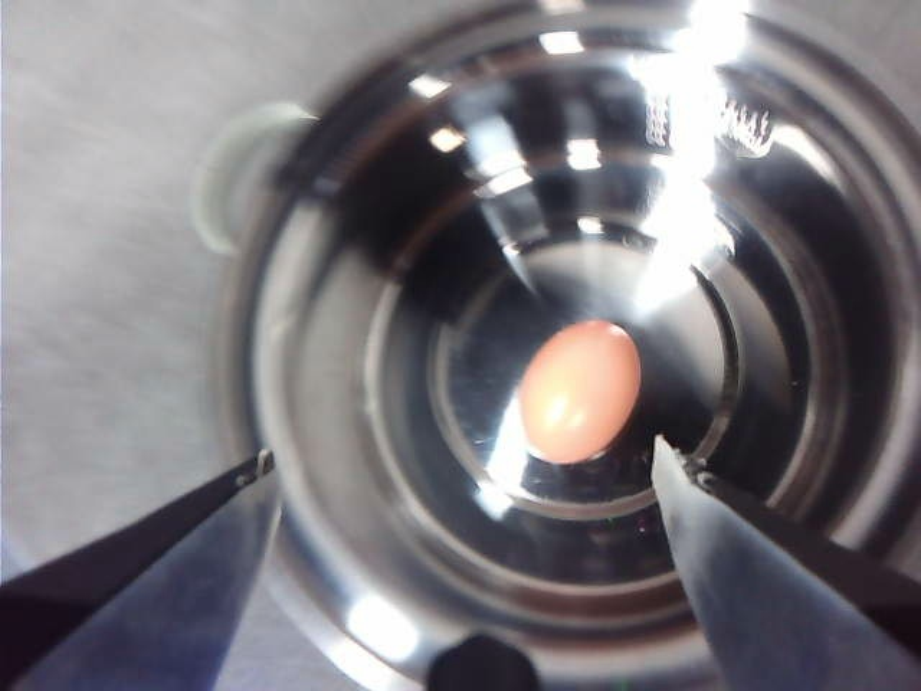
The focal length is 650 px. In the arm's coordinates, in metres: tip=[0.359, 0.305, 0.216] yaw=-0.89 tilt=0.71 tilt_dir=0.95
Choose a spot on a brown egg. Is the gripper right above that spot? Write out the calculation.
Brown egg: pixel (580, 385)
Going straight down, the gripper lands at: (546, 509)
Error right in the image ≈ 0.018 m
Error up in the image ≈ 0.042 m
Image right, in the arm's axes = (cos(yaw), sin(yaw)) = (cos(-0.89), sin(-0.89)) = (0.629, -0.777)
Image up, in the arm's axes = (-sin(yaw), cos(yaw)) = (0.777, 0.629)
Move = error right * image right + error up * image up = 0.018 * (0.629, -0.777) + 0.042 * (0.777, 0.629) = (0.044, 0.012) m
Goal = tip + move = (0.359, 0.305) + (0.044, 0.012) = (0.403, 0.317) m
Distance to move = sqrt(0.044^2 + 0.012^2) = 0.046 m
Lined up (within 0.02 m)? 0.046 >= 0.02, so no
